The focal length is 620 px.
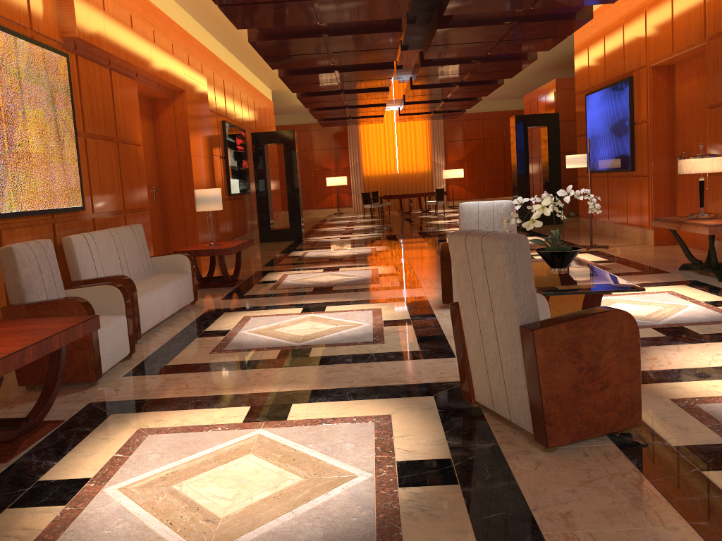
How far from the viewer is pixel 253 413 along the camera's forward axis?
3.44m

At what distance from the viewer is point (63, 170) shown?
5576 millimetres

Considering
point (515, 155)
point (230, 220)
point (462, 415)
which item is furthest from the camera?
point (515, 155)

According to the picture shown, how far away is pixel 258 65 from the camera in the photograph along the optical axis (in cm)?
1498

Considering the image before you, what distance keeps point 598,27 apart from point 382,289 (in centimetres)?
695

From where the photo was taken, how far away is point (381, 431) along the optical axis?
308 cm

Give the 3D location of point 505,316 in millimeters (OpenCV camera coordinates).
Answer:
(644, 316, 2776)

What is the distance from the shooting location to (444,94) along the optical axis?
15.5 meters

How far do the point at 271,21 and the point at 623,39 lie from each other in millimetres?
5696

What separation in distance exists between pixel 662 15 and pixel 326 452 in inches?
323

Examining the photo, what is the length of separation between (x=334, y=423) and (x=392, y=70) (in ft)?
31.4

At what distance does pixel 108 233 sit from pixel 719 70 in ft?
22.8

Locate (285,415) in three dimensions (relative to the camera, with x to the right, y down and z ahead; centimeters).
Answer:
(-41, 92, 338)

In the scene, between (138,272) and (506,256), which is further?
(138,272)

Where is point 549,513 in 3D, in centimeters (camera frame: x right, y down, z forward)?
(68, 96, 224)

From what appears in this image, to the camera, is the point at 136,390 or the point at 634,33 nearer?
the point at 136,390

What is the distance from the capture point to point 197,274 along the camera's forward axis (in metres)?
7.89

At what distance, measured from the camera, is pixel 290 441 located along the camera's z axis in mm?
3031

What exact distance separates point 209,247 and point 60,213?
7.95 feet

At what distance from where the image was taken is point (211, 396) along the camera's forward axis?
12.4 ft

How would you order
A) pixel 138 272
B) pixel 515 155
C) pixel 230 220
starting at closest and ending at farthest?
1. pixel 138 272
2. pixel 230 220
3. pixel 515 155

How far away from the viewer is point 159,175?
930 centimetres
